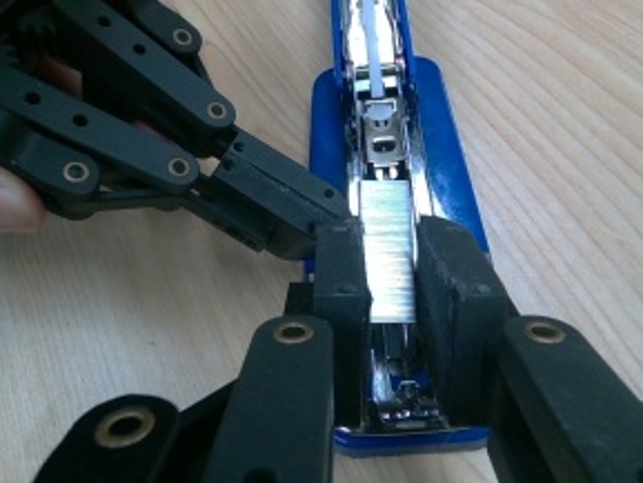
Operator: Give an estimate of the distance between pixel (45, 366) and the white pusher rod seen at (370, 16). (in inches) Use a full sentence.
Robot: Measured point to point, pixel (45, 366) and the white pusher rod seen at (370, 16) are 6.2 inches apart.
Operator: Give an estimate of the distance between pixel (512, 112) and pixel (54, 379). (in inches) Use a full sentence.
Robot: Measured point to point, pixel (512, 112) and pixel (54, 379) are 7.1 inches apart.
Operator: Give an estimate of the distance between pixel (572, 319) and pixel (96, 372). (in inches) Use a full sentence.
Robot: Measured point to point, pixel (572, 319) and pixel (96, 372) are 5.8 inches apart.
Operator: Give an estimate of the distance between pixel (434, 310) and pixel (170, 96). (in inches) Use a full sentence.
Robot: Measured point to point, pixel (434, 310) and pixel (170, 96) are 3.4 inches apart.
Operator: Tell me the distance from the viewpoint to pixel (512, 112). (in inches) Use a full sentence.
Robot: From the viewpoint of this photo, pixel (512, 112) is 6.8 inches away.
